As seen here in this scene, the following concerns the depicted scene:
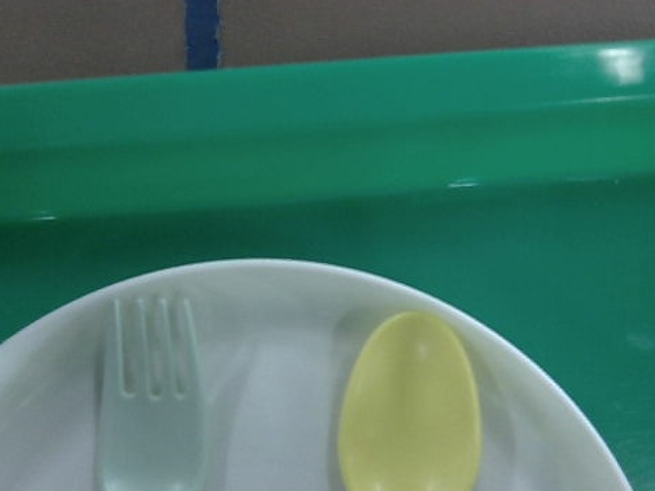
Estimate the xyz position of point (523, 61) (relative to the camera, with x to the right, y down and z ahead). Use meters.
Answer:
(0.043, -0.040, 0.143)

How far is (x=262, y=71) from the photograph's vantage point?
142 millimetres

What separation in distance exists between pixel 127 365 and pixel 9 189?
0.165ft

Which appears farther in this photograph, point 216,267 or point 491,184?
point 491,184

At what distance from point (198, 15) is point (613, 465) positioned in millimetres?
155

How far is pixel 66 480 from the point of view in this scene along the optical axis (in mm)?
157

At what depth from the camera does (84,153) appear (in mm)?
145

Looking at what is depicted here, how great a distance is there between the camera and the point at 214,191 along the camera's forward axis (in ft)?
0.541

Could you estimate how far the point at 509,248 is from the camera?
17.0 cm

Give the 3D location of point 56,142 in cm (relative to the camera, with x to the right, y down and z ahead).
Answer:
(-5.8, -2.2, 14.1)

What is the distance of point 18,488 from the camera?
15.5cm

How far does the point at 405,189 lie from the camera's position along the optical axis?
17.0cm

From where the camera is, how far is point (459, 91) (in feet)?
0.468

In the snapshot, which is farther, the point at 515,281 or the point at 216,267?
the point at 515,281

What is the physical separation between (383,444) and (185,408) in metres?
0.049

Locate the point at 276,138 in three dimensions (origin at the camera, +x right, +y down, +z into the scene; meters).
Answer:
(-0.011, -0.024, 0.145)

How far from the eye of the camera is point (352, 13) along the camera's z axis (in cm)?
17.9

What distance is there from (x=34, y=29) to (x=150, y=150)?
6.2 cm

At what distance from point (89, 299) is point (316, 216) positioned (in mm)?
59

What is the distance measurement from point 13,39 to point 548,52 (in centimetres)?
13.7
